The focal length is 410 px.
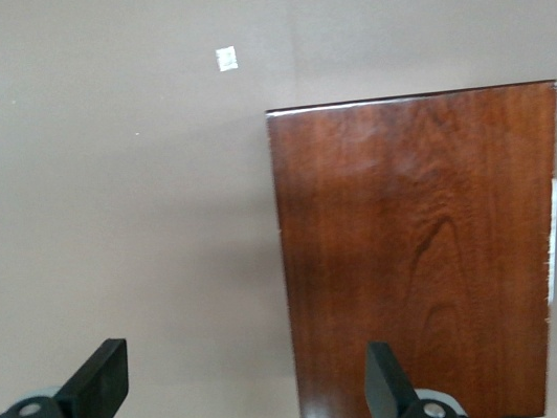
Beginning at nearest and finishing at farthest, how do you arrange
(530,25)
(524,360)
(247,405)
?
(524,360), (530,25), (247,405)

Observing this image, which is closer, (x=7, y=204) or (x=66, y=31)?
(x=66, y=31)

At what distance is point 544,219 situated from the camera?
378mm

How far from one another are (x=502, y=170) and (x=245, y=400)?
0.53 m

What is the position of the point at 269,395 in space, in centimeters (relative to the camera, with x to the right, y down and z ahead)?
(-1.5, 30.6, 67.3)

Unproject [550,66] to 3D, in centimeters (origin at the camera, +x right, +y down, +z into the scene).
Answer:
(36.5, -19.2, 54.0)

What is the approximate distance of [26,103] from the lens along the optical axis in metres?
0.57

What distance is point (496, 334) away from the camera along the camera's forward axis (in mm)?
407

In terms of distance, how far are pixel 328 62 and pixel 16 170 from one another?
482 millimetres

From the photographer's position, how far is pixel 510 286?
0.40 meters

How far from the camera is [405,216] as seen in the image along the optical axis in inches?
14.96

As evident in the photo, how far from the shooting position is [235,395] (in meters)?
0.67

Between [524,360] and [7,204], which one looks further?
[7,204]

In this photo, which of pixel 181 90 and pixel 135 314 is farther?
pixel 135 314

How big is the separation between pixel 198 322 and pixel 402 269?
0.37 m

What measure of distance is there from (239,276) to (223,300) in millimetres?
48

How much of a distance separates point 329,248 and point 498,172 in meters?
0.17

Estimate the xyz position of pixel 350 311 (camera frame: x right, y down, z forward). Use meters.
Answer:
(0.071, 0.101, 0.404)

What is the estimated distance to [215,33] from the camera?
1.775ft

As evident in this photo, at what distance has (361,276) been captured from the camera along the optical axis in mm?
395

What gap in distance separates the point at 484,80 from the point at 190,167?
16.76 inches

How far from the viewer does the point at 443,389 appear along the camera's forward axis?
423 millimetres

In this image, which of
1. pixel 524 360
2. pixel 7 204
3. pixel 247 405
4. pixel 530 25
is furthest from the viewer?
pixel 247 405
